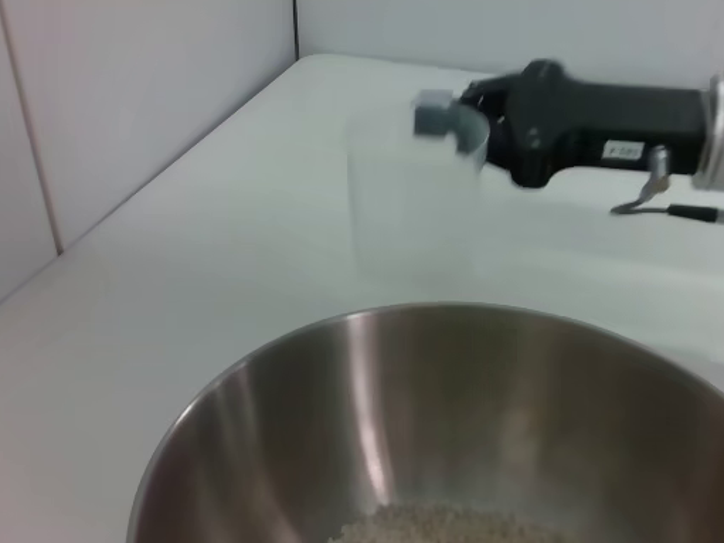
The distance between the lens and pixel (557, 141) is 17.4 inches.
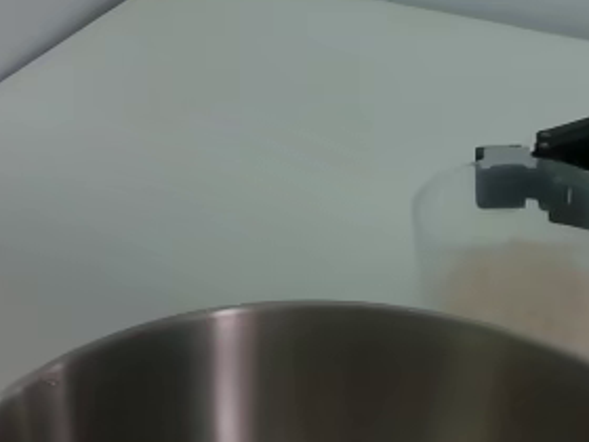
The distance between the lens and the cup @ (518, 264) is 18.6 inches.
